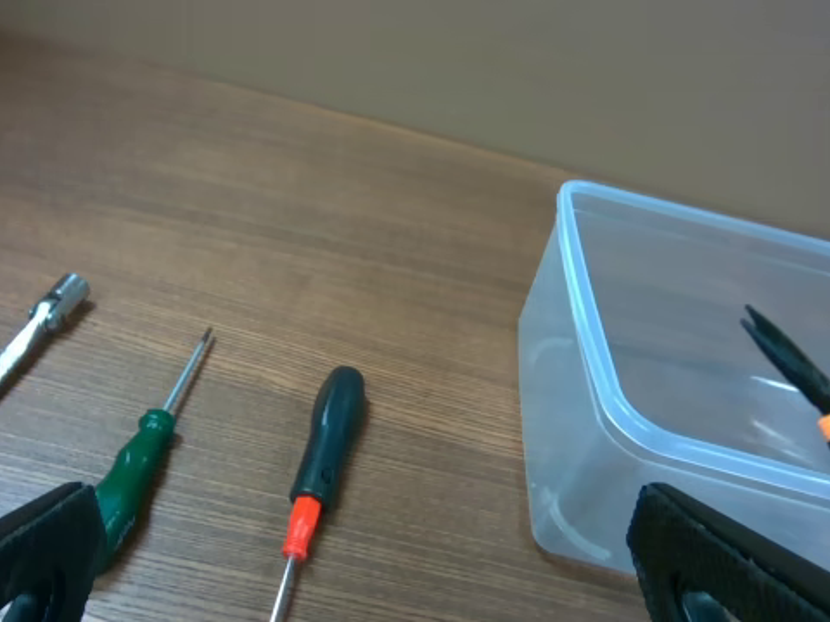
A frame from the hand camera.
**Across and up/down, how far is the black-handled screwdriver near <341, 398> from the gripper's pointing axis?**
left by 1.4 cm, down by 8.3 cm

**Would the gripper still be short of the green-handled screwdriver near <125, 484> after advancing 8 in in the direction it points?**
nope

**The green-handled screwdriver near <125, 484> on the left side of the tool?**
yep

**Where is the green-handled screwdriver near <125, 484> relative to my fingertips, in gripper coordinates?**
left by 9.6 cm, down by 8.6 cm, forward by 9.7 cm

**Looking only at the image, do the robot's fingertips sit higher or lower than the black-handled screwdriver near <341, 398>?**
lower

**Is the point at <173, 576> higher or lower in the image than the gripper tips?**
lower

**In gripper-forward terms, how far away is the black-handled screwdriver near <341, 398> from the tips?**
15.3 cm

